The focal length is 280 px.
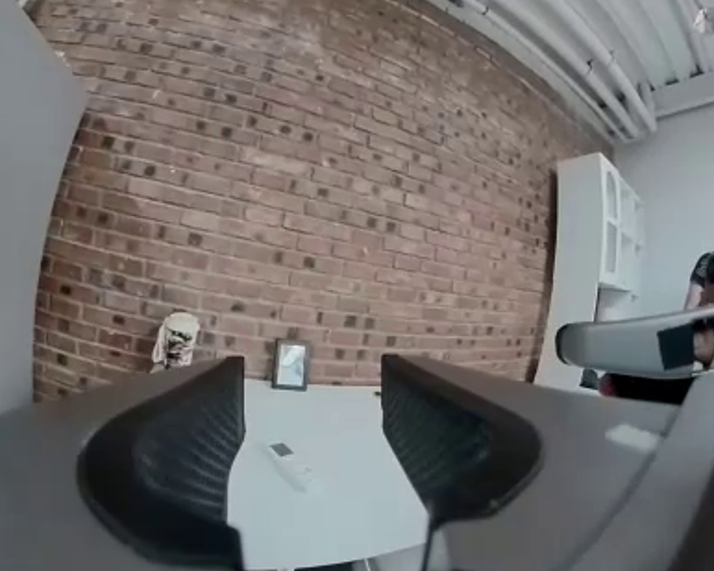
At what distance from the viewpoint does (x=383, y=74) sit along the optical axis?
89.2cm

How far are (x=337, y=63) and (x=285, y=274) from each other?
78.2 centimetres

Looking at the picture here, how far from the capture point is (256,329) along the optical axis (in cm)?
84.2

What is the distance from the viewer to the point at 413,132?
97.7cm

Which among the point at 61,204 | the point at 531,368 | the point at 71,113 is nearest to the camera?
the point at 71,113

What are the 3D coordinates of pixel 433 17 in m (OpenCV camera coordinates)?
(0.425, -1.238, 0.959)

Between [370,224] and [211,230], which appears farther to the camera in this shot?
[370,224]

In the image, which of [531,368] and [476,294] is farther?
[531,368]

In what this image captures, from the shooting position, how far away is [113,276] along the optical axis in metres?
0.636

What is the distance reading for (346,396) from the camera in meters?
0.909

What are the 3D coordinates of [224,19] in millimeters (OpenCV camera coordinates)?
(-427, -897, 614)

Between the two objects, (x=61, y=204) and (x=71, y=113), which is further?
(x=61, y=204)

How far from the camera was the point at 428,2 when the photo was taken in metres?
0.938

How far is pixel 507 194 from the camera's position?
1.245m

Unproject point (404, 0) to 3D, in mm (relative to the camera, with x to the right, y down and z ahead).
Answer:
(275, -1268, 884)

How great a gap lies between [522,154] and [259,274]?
140.4 centimetres

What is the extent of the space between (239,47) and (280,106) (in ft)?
0.871

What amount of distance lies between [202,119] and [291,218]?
0.425 meters

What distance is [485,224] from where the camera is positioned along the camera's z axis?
119.5 cm

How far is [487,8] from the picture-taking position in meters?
0.904

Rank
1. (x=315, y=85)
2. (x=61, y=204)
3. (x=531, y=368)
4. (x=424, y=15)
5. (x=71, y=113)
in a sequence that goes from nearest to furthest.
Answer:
(x=71, y=113) → (x=61, y=204) → (x=315, y=85) → (x=424, y=15) → (x=531, y=368)

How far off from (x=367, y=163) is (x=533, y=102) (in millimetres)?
1246

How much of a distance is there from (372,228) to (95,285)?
91.0 cm
